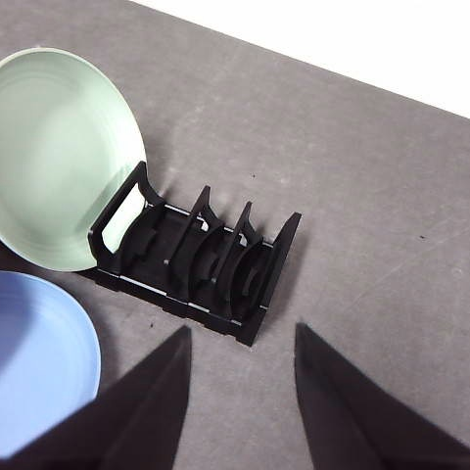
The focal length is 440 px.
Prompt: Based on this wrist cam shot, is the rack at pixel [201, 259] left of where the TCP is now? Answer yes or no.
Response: Yes

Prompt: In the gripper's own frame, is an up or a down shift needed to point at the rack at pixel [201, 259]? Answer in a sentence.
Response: In the gripper frame, pointing straight at the rack at pixel [201, 259] requires the gripper to move down.

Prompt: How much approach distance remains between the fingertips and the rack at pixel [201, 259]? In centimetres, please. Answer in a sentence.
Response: The gripper's remaining advance to be level with the rack at pixel [201, 259] is 32.0 cm.

